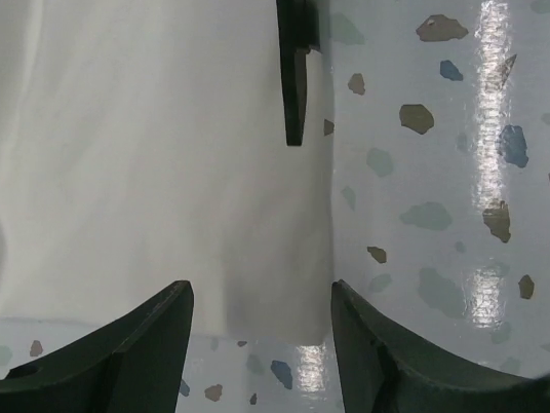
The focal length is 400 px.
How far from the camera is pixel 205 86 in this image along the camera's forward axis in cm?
20.4

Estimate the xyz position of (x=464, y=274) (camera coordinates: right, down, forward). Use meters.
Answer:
(0.084, 0.030, 0.175)

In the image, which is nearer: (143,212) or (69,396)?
(69,396)

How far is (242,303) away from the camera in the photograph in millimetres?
201

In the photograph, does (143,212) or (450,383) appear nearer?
(450,383)

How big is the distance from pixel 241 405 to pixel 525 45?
8.38 inches

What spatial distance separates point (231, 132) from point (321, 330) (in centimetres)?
10.7

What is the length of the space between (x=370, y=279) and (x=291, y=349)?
0.053 metres

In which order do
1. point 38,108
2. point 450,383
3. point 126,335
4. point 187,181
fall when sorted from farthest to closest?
point 38,108 → point 187,181 → point 126,335 → point 450,383

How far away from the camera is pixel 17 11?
23.2 cm

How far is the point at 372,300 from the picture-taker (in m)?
0.185

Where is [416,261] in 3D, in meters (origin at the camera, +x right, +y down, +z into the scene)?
(0.064, 0.025, 0.180)

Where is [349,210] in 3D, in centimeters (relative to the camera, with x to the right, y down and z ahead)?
(3.5, 0.2, 18.7)

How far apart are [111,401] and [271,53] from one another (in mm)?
166

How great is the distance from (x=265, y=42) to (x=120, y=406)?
0.554 feet

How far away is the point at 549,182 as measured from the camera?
166 millimetres

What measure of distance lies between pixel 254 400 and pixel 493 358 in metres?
0.115

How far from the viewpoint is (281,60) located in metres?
0.178

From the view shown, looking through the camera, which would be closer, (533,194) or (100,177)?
(533,194)

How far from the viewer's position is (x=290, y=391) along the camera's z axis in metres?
0.195

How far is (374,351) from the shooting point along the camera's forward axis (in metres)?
0.084

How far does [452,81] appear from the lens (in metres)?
0.175

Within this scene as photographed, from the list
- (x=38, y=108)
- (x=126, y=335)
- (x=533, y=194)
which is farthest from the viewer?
(x=38, y=108)
